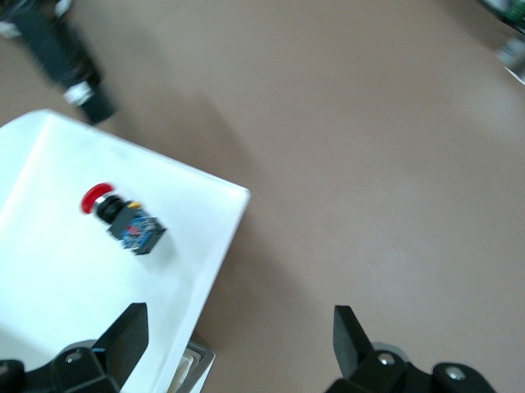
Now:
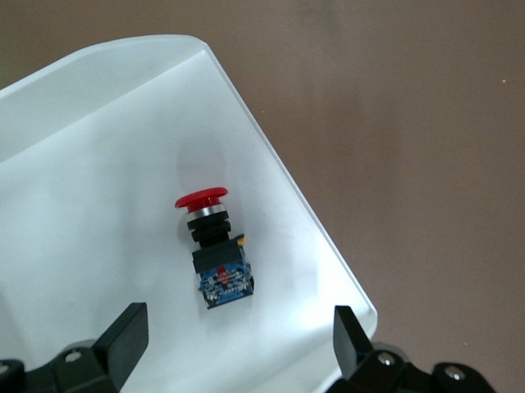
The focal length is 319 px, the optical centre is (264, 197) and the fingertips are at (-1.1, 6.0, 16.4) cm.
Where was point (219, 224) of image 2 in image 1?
[111, 203]
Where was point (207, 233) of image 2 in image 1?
[107, 213]
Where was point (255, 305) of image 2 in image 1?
[174, 238]
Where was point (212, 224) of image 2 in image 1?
[106, 206]
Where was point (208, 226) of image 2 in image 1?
[105, 208]
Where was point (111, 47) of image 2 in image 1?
out of view
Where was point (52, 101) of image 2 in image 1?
out of view
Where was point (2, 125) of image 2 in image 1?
out of view
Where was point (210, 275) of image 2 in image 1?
[125, 235]
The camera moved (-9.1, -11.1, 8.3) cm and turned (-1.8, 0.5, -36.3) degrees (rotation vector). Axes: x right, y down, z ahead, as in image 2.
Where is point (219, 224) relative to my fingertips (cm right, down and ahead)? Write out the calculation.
In image 1: (111, 203)
Lens distortion: small
With the camera's turn undone = (111, 203) rotated by (1.8, -0.5, 36.3) degrees = (137, 100)
Shift in y = 100 - 224 = -124 px
Pixels from centre = 100 - 197 = -97 px
Depth = (focal length * move down - pixels from centre * move ahead) / shift = (319 * (-11.1) - (-97) * 8.3) / (-124) = (-3540.9 - (-805.1)) / (-124) = -2735.8 / (-124) = 22.1 cm
Right of the camera = (x - centre x) * depth / focal length = (219 - 264) * 22.1 / 319 = -3.1 cm
Down from the camera = (y - centre y) * depth / focal length = (224 - 197) * 22.1 / 319 = 1.9 cm
From the fingertips = (right, down, depth) - fingertips = (-3.1, 1.9, 22.1) - (-1.1, 6.0, 16.4) = (-2.0, -4.1, 5.7) cm
Between the fingers? no
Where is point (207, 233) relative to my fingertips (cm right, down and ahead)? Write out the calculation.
In image 1: (107, 213)
Lens distortion: small
With the camera's turn undone = (107, 213) rotated by (1.8, -0.5, 36.3) degrees = (127, 106)
Shift in y = 106 - 233 = -127 px
Pixels from centre = 106 - 197 = -91 px
Depth = (focal length * move down - pixels from centre * move ahead) / shift = (319 * (-11.1) - (-91) * 8.3) / (-127) = (-3540.9 - (-755.3)) / (-127) = -2785.6 / (-127) = 21.9 cm
Right of the camera = (x - centre x) * depth / focal length = (207 - 264) * 21.9 / 319 = -3.9 cm
Down from the camera = (y - centre y) * depth / focal length = (233 - 197) * 21.9 / 319 = 2.5 cm
From the fingertips = (right, down, depth) - fingertips = (-3.9, 2.5, 21.9) - (-1.1, 6.0, 16.4) = (-2.8, -3.5, 5.5) cm
Between the fingers? no
